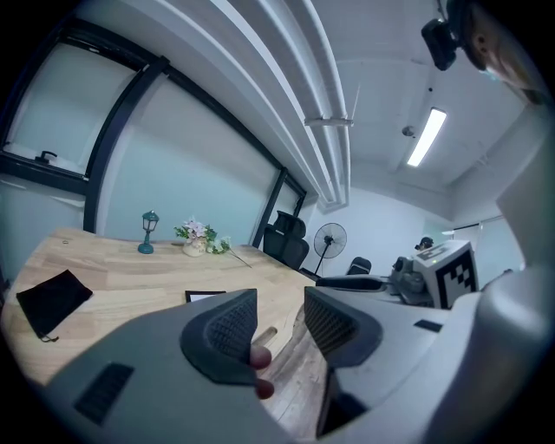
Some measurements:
[INFO] nearer the camera, the surface at column 228, row 212 or the surface at column 351, row 122: The surface at column 351, row 122
[INFO] nearer the camera, the surface at column 222, row 150 or the surface at column 395, row 166: The surface at column 222, row 150
[INFO] nearer the camera, the surface at column 233, row 326 or the surface at column 395, row 207: The surface at column 233, row 326
[INFO] the surface at column 364, row 167 range from camera: 2.88 m
